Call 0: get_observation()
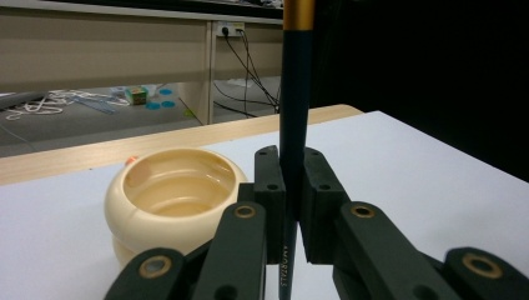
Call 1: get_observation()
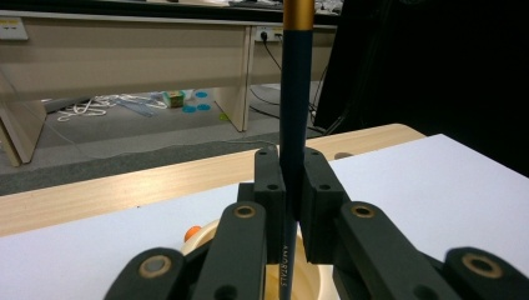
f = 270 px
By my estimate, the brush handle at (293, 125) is 8.8 centimetres from the camera.
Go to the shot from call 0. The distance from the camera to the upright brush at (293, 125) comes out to 8.7 centimetres.
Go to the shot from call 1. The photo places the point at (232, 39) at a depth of 143.5 centimetres.
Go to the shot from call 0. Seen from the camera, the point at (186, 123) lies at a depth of 183.5 centimetres.
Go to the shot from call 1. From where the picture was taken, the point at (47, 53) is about 114.7 centimetres away.
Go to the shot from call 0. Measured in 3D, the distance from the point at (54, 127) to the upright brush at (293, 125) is 195.4 centimetres.
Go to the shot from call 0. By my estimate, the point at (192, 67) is 155.1 centimetres from the camera.
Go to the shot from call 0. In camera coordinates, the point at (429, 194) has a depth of 39.0 centimetres.
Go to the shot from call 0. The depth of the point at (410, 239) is 30.9 centimetres.
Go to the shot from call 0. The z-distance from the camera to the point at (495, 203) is 39.1 centimetres.
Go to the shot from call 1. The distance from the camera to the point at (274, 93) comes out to 237.0 centimetres.
